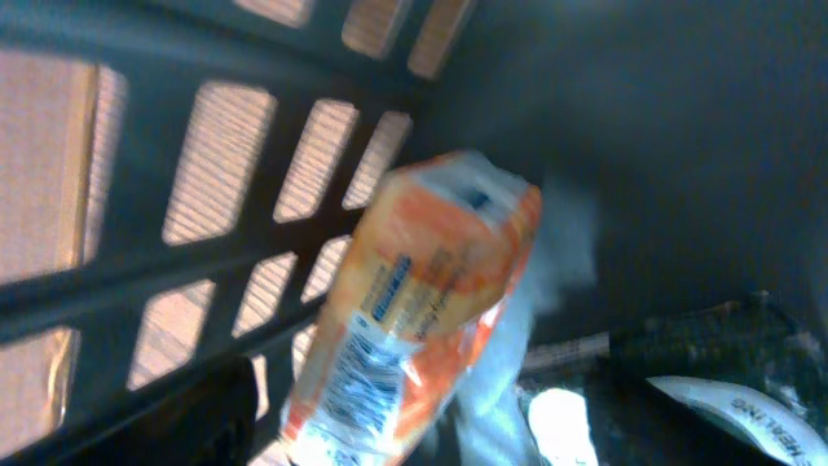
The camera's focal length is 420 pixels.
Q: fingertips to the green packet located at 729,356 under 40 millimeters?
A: no
